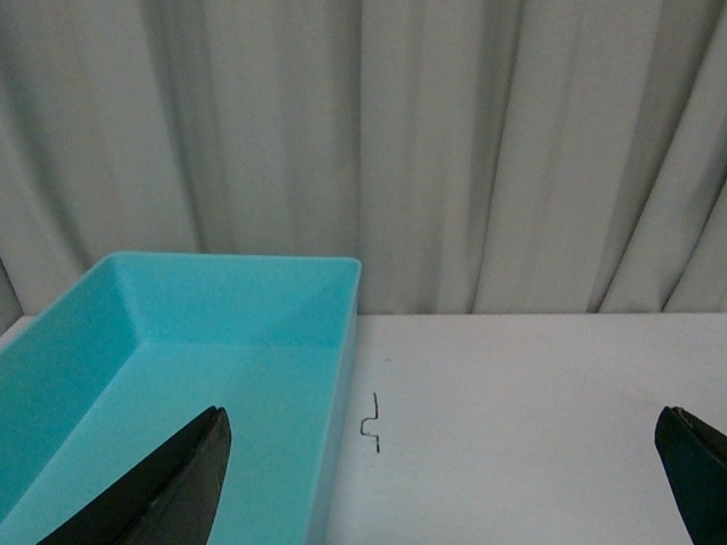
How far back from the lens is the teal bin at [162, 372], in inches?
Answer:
20.2 inches.
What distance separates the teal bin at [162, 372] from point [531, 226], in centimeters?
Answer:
38.5 centimeters.
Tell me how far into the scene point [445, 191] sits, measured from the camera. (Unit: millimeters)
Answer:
512 millimeters.
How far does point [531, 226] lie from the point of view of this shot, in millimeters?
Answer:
525 millimeters.
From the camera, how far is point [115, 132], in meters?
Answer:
0.490 meters.
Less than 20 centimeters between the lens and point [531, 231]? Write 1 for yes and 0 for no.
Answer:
0
